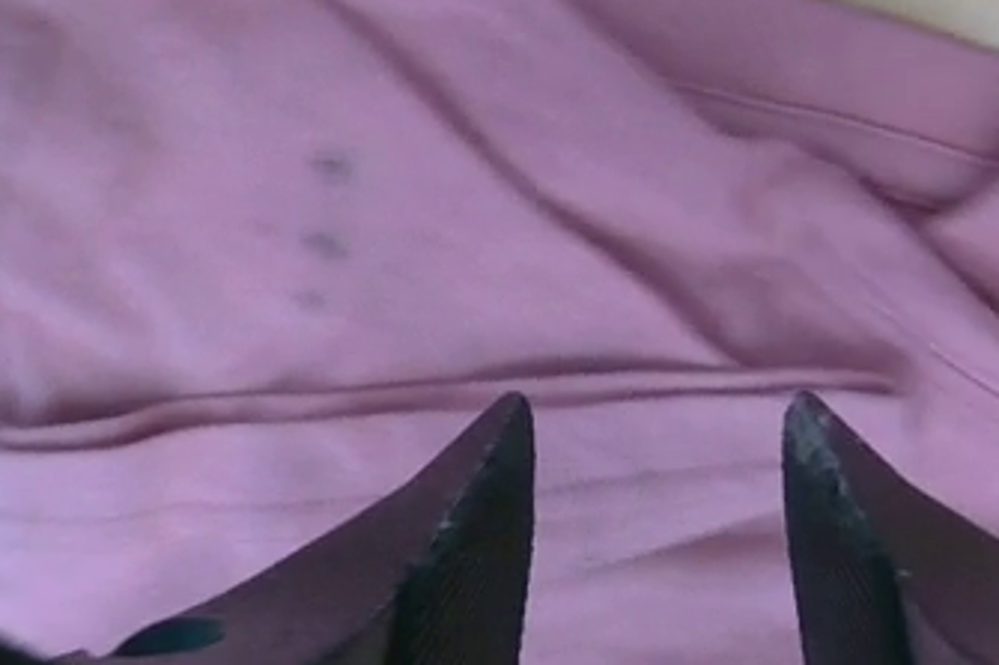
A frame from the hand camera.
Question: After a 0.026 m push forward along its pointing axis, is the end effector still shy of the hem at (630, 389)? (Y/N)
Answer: Y.

